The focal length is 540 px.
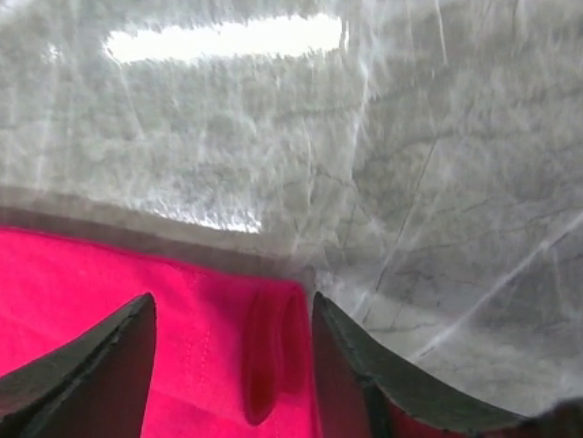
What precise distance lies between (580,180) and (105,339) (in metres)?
0.114

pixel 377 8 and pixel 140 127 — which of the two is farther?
pixel 140 127

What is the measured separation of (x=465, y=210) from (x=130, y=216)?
112 millimetres

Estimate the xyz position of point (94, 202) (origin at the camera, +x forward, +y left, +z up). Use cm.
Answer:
(19.4, 7.3, 0.6)

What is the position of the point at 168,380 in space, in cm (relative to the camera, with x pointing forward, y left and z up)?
(18.1, 4.3, -5.6)

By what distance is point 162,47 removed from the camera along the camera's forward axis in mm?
164

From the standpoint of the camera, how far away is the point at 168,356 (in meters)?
0.179

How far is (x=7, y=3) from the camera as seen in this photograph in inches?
7.18

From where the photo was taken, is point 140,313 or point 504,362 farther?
point 504,362

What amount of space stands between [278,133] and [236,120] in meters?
0.014

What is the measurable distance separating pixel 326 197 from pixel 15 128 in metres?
0.126

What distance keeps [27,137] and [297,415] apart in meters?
0.142

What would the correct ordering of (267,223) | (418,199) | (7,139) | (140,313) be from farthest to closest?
1. (7,139)
2. (267,223)
3. (418,199)
4. (140,313)

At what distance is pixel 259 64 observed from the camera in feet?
0.505

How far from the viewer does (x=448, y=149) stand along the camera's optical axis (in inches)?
5.55

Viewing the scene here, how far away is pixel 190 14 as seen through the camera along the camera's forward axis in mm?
158

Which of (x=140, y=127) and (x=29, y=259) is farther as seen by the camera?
(x=29, y=259)

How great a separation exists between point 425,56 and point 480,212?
0.137 feet

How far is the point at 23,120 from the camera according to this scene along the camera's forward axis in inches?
7.72

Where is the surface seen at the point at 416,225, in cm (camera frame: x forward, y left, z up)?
(15.0, -3.4, -0.2)

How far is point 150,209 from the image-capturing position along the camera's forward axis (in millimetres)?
184

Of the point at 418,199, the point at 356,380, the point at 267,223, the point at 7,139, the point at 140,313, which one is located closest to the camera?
the point at 356,380

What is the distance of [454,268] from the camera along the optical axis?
150mm
